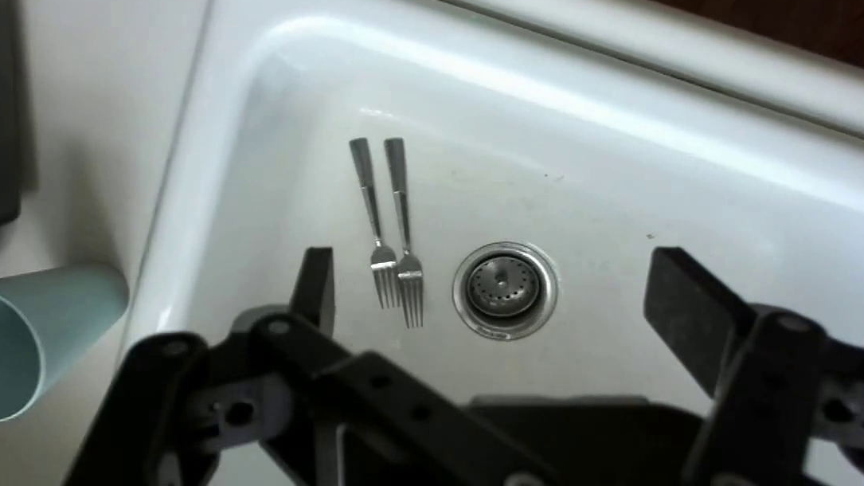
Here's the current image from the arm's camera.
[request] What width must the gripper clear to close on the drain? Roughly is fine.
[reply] Approximately 11 centimetres.
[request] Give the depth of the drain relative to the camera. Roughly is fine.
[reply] Approximately 66 centimetres.
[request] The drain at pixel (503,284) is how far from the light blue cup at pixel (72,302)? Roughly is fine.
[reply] Approximately 43 centimetres.
